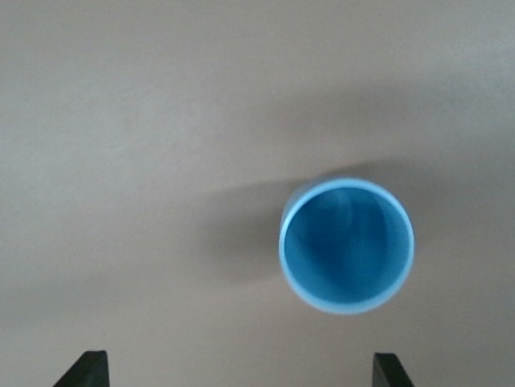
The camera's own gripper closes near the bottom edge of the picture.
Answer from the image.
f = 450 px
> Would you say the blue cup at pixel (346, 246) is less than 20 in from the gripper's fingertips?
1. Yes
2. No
1
